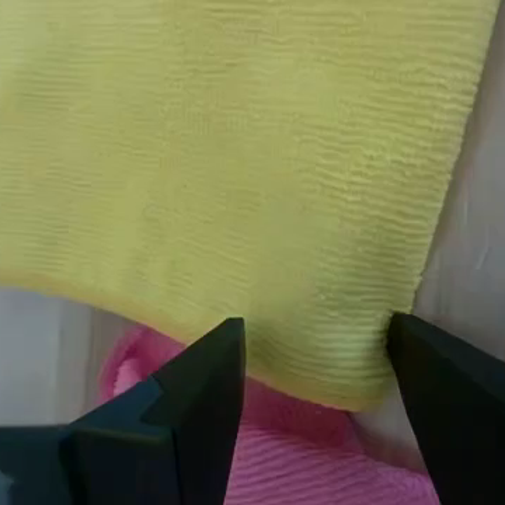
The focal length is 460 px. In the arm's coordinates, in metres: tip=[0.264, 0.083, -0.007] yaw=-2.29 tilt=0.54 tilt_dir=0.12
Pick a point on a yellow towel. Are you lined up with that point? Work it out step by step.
Yellow towel: pixel (169, 160)
Where the gripper would land: (319, 335)
Error right in the picture ≈ -0.045 m
Error up in the picture ≈ 0.047 m
Picture right, in the arm's axes = (cos(yaw), sin(yaw)) = (cos(-2.29), sin(-2.29)) = (-0.659, -0.752)
Picture up, in the arm's axes = (-sin(yaw), cos(yaw)) = (0.752, -0.659)
Move = error right × picture right + error up × picture up = -0.045 × (-0.659, -0.752) + 0.047 × (0.752, -0.659) = (0.065, 0.003) m
Target = tip + move = (0.264, 0.083) + (0.065, 0.003) = (0.329, 0.086) m
Distance to move = √(0.065² + 0.003²) = 0.065 m
Lined up (within 0.02 m)? 0.065 ≥ 0.02, so no
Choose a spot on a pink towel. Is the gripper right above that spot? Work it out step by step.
Pink towel: pixel (303, 465)
Where the gripper would land: (319, 335)
Error right in the picture ≈ -0.005 m
Error up in the picture ≈ -0.034 m
Picture right, in the arm's axes = (cos(yaw), sin(yaw)) = (cos(-2.29), sin(-2.29)) = (-0.659, -0.752)
Picture up, in the arm's axes = (-sin(yaw), cos(yaw)) = (0.752, -0.659)
Move = error right × picture right + error up × picture up = -0.005 × (-0.659, -0.752) + (-0.034) × (0.752, -0.659) = (-0.022, 0.026) m
Target = tip + move = (0.264, 0.083) + (-0.022, 0.026) = (0.242, 0.109) m
Distance to move = √((-0.022)² + 0.026²) = 0.034 m
Lined up (within 0.02 m)? 0.034 ≥ 0.02, so no
